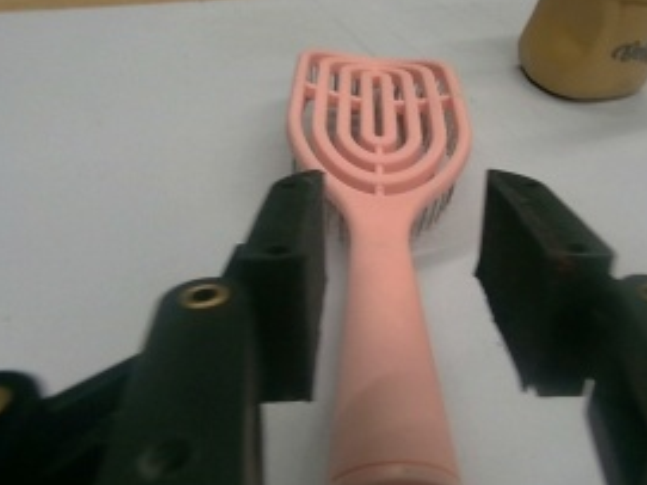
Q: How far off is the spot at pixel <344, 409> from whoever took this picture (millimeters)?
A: 119 mm
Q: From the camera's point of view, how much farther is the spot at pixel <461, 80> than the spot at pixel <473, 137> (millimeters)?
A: 46 mm
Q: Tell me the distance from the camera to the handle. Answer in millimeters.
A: 126 mm
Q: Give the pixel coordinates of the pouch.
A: not found
